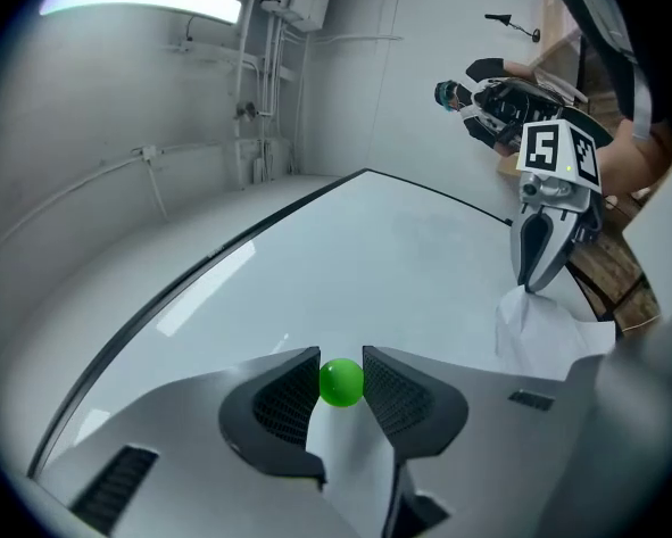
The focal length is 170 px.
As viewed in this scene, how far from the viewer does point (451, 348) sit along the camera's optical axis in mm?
131

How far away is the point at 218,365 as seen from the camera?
0.102 metres

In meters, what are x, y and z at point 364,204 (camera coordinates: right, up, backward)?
(0.058, 0.133, -0.333)

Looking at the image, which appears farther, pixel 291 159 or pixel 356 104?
pixel 291 159

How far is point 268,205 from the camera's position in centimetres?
127.6

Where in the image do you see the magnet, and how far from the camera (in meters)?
[340, 382], 0.107 meters

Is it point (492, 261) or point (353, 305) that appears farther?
point (492, 261)

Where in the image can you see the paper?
(542, 334)

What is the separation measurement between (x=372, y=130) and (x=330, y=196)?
1.913 m

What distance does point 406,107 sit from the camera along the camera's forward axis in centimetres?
128.8

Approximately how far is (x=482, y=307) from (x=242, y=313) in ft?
0.857

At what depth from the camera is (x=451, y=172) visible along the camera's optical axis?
4.851ft

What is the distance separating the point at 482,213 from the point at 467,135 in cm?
160.8

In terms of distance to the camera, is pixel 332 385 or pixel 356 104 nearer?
pixel 332 385

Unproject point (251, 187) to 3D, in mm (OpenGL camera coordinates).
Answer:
(-886, 851, -1583)

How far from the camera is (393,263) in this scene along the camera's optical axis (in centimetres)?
20.8

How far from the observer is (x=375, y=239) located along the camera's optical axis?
24.3 cm

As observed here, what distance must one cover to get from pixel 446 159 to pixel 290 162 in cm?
191.2

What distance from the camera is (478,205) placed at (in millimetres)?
1523
